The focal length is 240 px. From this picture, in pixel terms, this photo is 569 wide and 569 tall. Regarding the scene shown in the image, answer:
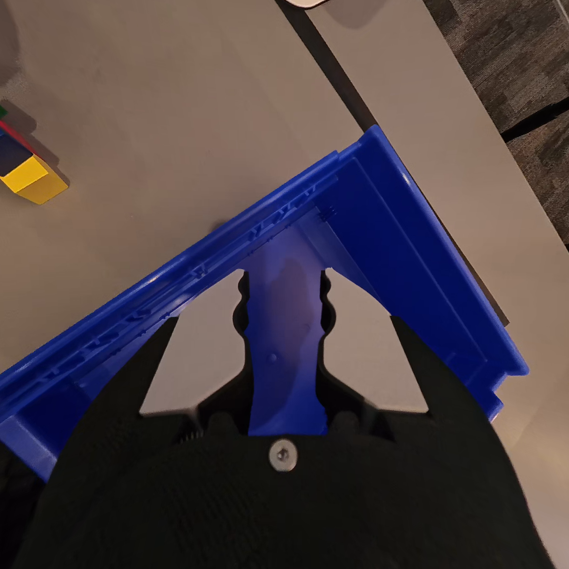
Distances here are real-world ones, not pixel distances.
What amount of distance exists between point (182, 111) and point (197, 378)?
249mm

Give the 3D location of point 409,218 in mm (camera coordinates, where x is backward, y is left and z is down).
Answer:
(-176, -90, -48)

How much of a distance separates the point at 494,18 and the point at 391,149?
6.994 ft

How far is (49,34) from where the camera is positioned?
0.20 metres

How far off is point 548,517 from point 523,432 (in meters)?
0.15

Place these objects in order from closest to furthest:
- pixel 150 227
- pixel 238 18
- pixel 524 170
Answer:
pixel 150 227, pixel 238 18, pixel 524 170

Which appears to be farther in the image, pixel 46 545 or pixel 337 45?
pixel 337 45

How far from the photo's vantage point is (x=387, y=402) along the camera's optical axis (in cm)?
6.4

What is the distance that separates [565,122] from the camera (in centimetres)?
146.8

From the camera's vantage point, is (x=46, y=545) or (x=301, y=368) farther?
(x=301, y=368)

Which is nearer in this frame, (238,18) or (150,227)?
(150,227)

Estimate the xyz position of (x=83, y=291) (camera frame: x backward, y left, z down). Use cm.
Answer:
(-20.0, 16.3, 0.6)

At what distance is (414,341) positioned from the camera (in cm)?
8.2

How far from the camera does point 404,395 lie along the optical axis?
0.07 metres

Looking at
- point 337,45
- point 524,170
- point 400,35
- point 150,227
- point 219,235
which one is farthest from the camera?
point 524,170

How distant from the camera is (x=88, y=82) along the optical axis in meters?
0.21

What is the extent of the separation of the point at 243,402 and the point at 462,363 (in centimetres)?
22.1

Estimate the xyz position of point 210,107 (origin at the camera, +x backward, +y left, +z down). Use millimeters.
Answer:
(-230, 69, -165)

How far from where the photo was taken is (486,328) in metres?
0.18

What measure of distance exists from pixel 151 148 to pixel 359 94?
0.746 ft

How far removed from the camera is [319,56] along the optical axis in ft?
0.85

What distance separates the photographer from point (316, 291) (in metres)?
0.25

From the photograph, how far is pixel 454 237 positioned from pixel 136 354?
13.69 inches
